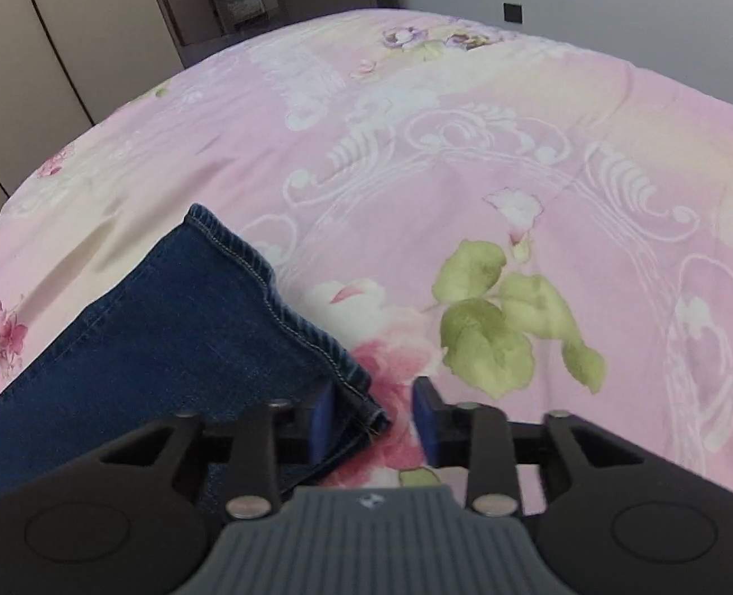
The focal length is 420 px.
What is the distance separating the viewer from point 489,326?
0.18 metres

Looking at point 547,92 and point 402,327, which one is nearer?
point 402,327

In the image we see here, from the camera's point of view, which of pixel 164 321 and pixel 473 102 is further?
pixel 473 102

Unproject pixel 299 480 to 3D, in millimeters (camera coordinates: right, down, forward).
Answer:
(-26, 70, 149)

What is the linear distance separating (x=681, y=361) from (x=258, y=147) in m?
0.30

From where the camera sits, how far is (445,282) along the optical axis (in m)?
0.20

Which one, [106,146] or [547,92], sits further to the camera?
[106,146]

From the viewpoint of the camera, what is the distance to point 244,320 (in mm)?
197

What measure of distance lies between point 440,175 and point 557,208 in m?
0.07

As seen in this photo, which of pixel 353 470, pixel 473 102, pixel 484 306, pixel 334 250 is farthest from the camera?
pixel 473 102

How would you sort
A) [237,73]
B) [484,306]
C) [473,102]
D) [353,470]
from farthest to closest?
[237,73] → [473,102] → [484,306] → [353,470]

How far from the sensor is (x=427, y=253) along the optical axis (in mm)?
215

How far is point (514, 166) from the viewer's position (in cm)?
24.8

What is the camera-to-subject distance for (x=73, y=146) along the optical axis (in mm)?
381

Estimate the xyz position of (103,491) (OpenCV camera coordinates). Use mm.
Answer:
(-44, 32, 54)

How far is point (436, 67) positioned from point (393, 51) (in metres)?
0.06

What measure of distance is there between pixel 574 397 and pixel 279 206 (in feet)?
0.65

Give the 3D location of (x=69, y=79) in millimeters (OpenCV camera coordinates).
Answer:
(-1022, -734, 1027)

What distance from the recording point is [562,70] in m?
0.33

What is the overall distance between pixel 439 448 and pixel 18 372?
0.874 feet

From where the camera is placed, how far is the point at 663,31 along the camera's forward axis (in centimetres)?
92.7

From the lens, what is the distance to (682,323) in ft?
0.54

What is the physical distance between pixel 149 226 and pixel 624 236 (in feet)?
0.97
